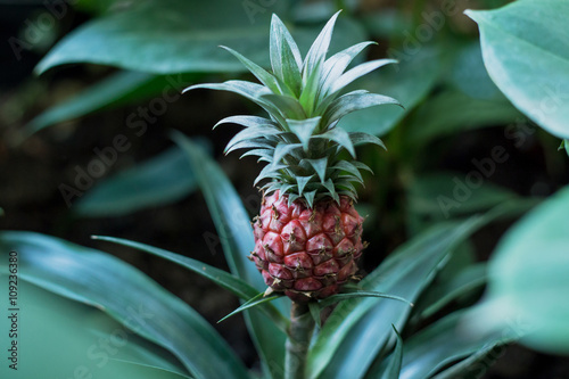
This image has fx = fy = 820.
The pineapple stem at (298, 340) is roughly 0.6 inches across.
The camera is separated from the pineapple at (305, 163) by 19.7 inches.
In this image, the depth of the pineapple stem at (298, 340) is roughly 21.7 inches.
